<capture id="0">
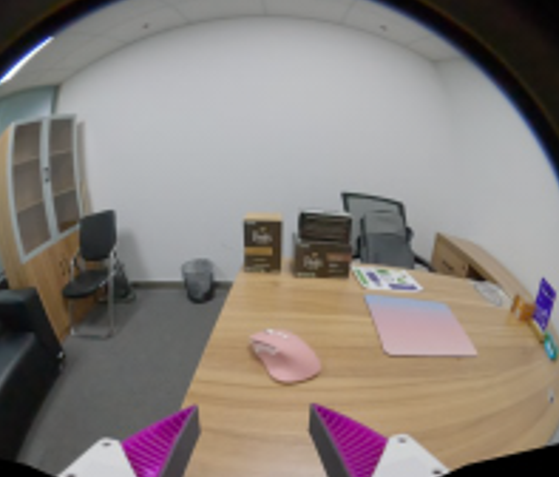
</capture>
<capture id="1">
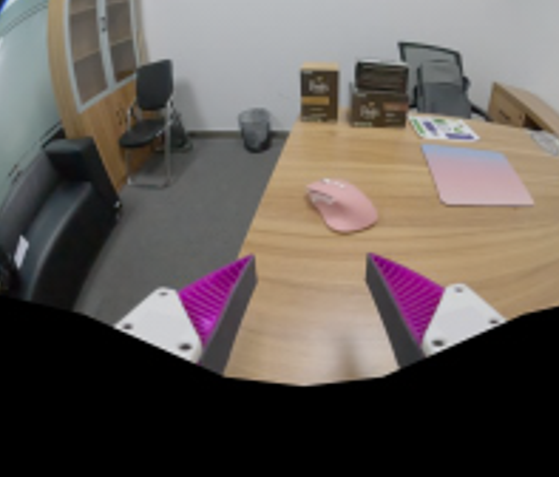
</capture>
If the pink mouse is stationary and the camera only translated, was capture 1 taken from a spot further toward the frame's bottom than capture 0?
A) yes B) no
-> A
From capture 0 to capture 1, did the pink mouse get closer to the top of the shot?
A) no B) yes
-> B
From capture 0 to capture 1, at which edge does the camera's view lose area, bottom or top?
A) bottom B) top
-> B
